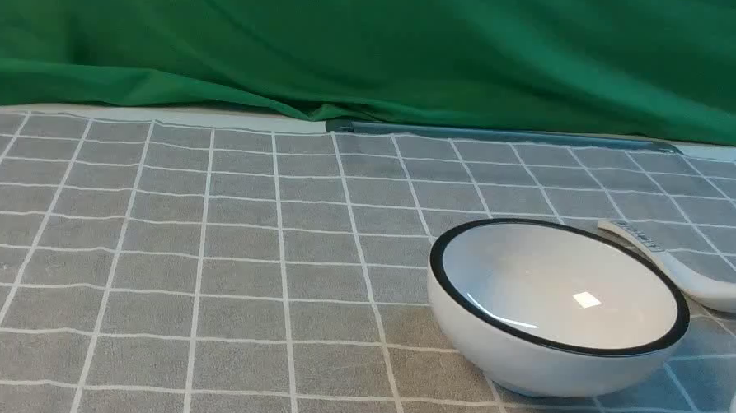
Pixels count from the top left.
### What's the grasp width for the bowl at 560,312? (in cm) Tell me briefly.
About 11.0cm.

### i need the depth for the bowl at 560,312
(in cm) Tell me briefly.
That's 36.4cm.

